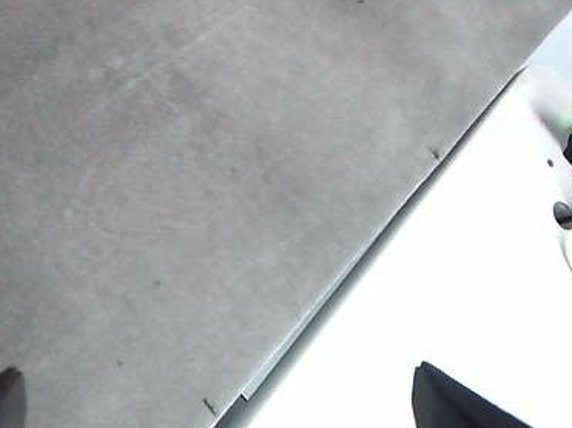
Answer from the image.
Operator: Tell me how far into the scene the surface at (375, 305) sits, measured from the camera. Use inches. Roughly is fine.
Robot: 15 inches
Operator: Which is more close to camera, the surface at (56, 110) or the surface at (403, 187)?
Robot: The surface at (56, 110)
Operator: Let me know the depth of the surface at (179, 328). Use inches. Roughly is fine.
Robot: 12 inches
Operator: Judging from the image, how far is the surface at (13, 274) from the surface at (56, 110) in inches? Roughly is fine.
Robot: 3 inches
